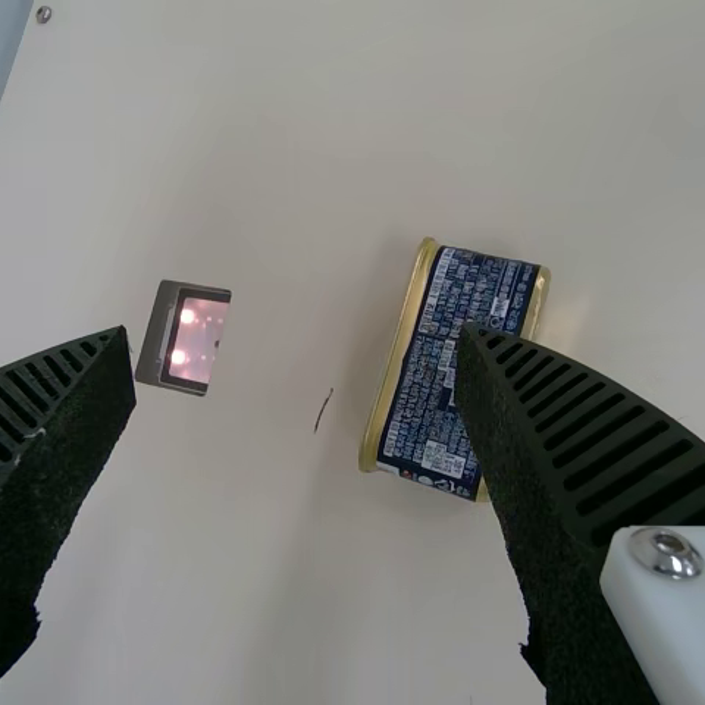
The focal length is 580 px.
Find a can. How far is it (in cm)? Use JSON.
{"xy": [414, 439], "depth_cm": 20.9}
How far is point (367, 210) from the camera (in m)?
0.311
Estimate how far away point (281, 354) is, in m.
0.310
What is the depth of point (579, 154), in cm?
27.6
